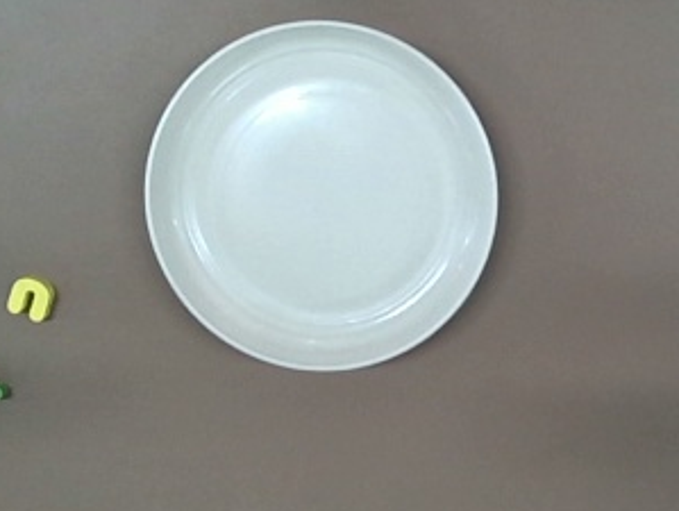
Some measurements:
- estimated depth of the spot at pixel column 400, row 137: 19.9 inches
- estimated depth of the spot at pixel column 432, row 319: 19.9 inches
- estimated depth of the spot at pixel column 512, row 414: 20.9 inches
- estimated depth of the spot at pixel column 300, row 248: 20.6 inches
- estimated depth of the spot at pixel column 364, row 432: 21.4 inches
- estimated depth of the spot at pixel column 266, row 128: 20.2 inches
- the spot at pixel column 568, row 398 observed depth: 20.6 inches
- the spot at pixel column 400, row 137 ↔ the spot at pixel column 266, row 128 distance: 3.1 inches
